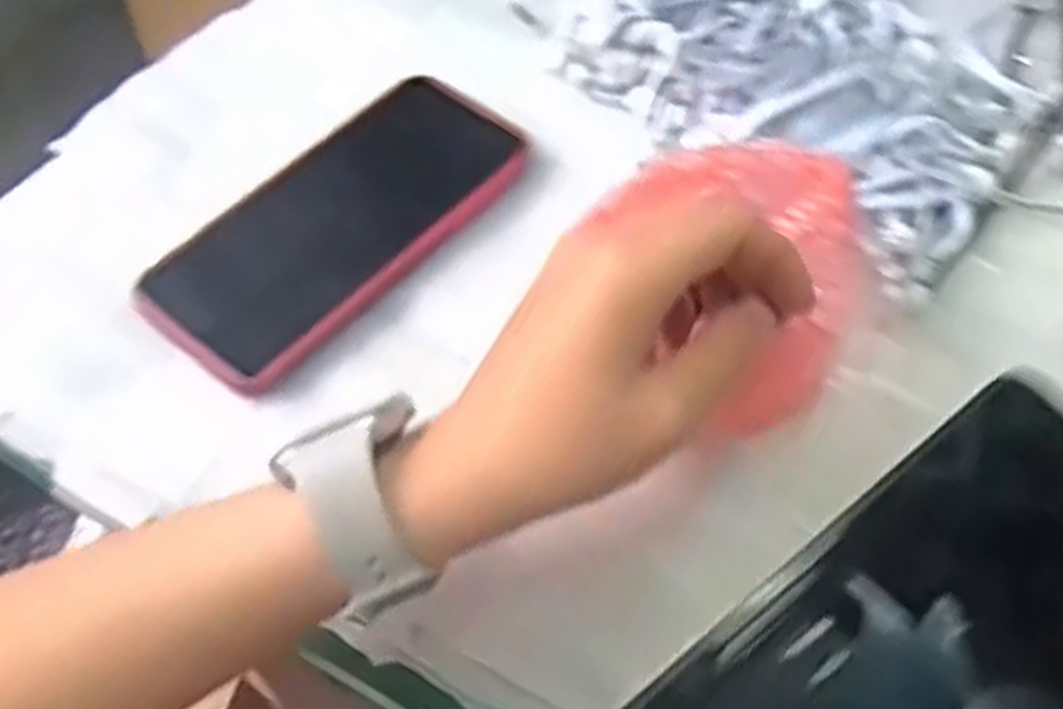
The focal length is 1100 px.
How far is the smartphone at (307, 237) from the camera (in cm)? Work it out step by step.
Edge pixels: (184, 352), (481, 106)
Actual span parallel to the image plane: about 16.6 cm
Span in pixels = sqrt((481 - 184)^2 + (352 - 106)^2) = 386 px
Distance from the camera = focal length * actual span / span in pixels = 1100 * 16.6 / 386 = 47.3 cm
